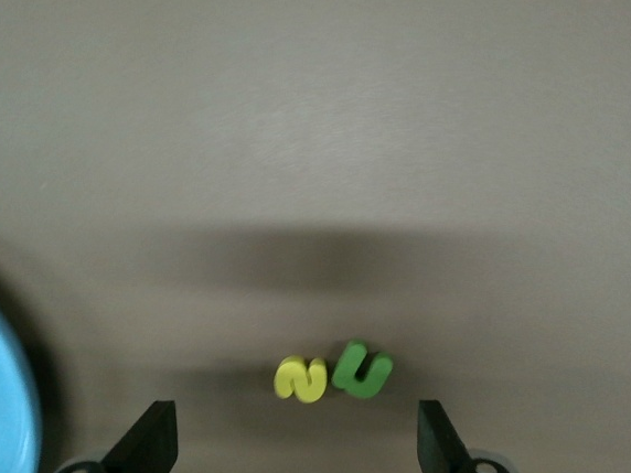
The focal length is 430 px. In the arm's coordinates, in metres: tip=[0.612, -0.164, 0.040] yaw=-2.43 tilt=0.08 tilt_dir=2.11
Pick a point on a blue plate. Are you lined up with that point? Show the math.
Blue plate: at (3, 401)
Spot straight below the gripper: (304, 363)
Gap right in the image ~ -0.148 m
Gap up in the image ~ -0.017 m
Image right, in the arm's axes = (cos(yaw), sin(yaw)) = (cos(-2.43), sin(-2.43)) = (-0.757, -0.653)
Image up, in the arm's axes = (-sin(yaw), cos(yaw)) = (0.653, -0.757)
Move = gap right * image right + gap up * image up = -0.148 * (-0.757, -0.653) + (-0.017) * (0.653, -0.757) = (0.101, 0.110) m
New position = tip + move = (0.612, -0.164) + (0.101, 0.110) = (0.713, -0.054) m
Distance to move = sqrt(0.101**2 + 0.110**2) = 0.149 m
Lined up (within 0.02 m)? 0.149 >= 0.02, so no
